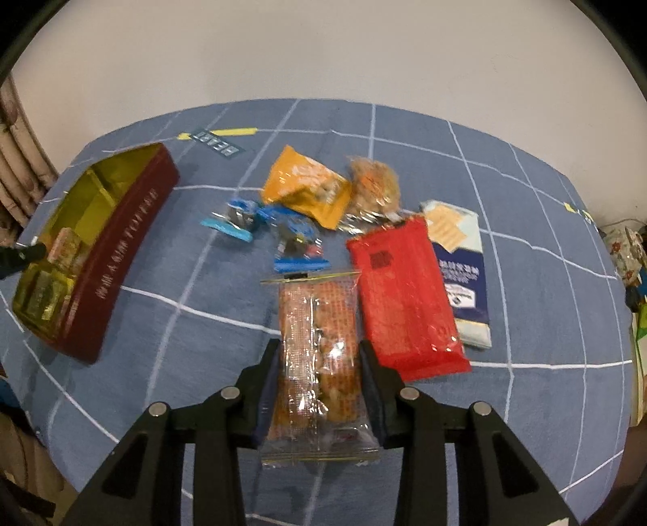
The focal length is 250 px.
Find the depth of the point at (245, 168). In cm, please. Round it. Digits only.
24
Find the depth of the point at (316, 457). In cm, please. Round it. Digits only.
9
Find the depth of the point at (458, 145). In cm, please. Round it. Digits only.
27
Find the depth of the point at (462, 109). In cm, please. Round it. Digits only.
28
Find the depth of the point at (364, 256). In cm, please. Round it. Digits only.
16
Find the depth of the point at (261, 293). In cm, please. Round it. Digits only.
17
